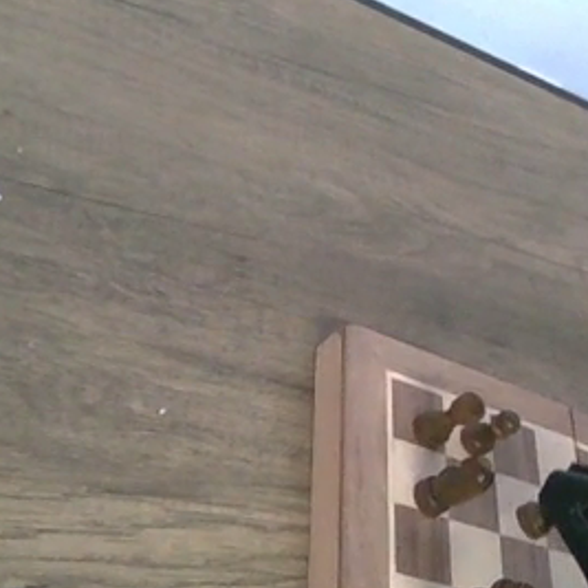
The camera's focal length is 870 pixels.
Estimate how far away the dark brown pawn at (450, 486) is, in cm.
37.4
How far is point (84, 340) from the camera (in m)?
0.354
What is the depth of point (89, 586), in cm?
31.1
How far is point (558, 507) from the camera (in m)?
0.336
